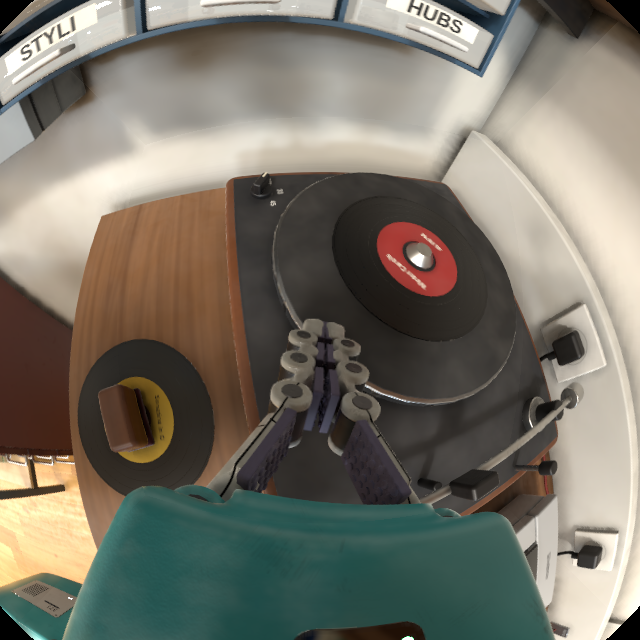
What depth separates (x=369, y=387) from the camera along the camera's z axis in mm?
180

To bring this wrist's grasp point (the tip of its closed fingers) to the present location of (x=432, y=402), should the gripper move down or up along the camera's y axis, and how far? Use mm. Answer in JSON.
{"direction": "down", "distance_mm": 47}

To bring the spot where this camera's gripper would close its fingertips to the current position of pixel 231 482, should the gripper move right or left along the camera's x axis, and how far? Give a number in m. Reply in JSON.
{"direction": "left", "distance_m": 0.024}

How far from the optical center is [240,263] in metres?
0.222

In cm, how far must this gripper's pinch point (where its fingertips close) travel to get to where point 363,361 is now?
4.9

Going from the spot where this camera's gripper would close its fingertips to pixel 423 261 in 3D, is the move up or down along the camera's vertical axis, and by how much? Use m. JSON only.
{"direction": "up", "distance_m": 0.072}

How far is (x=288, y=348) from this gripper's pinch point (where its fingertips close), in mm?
24

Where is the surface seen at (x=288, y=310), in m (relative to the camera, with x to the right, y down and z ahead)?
(-0.024, -0.007, 0.195)

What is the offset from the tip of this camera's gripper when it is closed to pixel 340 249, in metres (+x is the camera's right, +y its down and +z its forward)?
(0.017, -0.079, 0.072)

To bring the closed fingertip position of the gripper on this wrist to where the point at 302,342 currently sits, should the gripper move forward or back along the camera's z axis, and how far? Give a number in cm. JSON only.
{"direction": "back", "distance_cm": 2.2}

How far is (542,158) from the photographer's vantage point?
236mm

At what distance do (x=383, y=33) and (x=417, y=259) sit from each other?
0.651ft

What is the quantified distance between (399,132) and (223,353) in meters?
0.426

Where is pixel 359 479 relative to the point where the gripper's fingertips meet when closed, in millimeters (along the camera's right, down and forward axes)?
(13, 38, -72)

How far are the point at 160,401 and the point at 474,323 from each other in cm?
31.4

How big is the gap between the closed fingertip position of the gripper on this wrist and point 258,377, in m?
0.064

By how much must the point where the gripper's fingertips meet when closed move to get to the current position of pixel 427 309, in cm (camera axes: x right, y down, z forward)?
(9.2, -2.6, 6.2)

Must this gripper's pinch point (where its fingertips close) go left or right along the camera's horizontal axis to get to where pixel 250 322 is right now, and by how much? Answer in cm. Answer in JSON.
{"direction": "left", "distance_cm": 5.6}

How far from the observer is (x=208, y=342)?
0.250 metres

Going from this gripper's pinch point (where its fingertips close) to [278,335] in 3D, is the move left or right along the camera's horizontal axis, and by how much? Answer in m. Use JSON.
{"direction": "left", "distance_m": 0.033}
